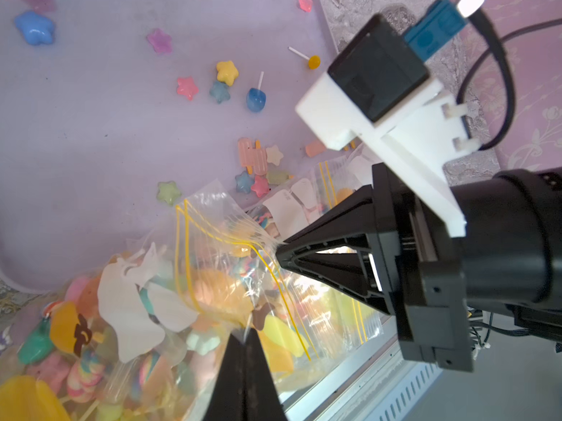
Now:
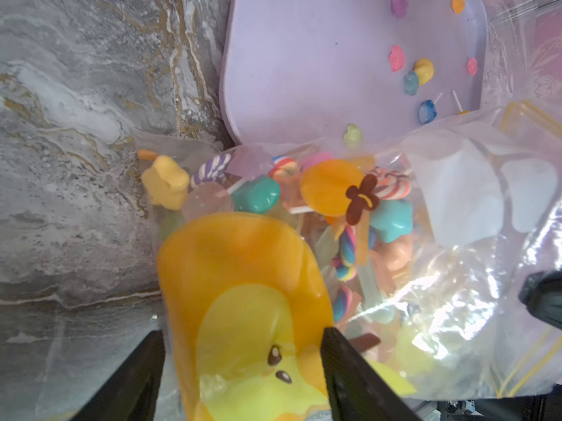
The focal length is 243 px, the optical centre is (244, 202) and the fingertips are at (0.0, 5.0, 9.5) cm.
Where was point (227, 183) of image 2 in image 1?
[14, 348]
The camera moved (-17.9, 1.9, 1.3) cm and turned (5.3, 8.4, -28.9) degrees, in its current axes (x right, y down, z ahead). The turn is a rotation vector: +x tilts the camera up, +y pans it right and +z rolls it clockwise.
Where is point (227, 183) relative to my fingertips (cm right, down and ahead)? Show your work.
Match in image 1: (14, 348)
Lens distortion: small
Corrected for the turn = (14, 348) rotated by (-5.3, -8.4, 28.9) degrees = (-141, 237)
Shift in x = -141 - 227 = -368 px
Pixels from centre = -141 - 244 = -385 px
Depth = (focal length * move right - pixels from centre * move ahead) / shift = (243 * (-17.9) - (-385) * 1.3) / (-368) = (-4349.7 - (-500.5)) / (-368) = -3849.2 / (-368) = 10.5 cm
Right of the camera = (x - centre x) * depth / focal length = (227 - 244) * 10.5 / 243 = -0.7 cm
Down from the camera = (y - centre y) * depth / focal length = (183 - 202) * 10.5 / 243 = -0.8 cm
From the fingertips = (right, down, depth) - fingertips = (-0.7, -0.8, 10.5) - (0.0, 5.0, 9.5) = (-0.7, -5.8, 1.0) cm
Would closing now pinch that exact spot? no
